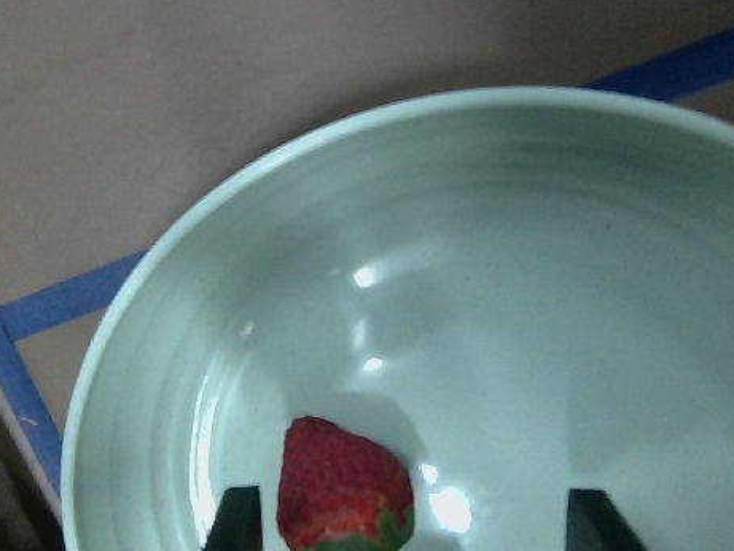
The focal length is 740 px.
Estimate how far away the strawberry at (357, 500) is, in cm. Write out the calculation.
Actual size ~ 3.3 cm
Edges: (279, 500), (413, 500)
Apparent size = 413 - 279 = 134 px
Distance = focal length * actual size / apparent size = 740 * 3.3 / 134 = 18.2 cm
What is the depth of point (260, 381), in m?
0.188
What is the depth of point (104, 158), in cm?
17.9
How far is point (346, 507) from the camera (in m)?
0.178
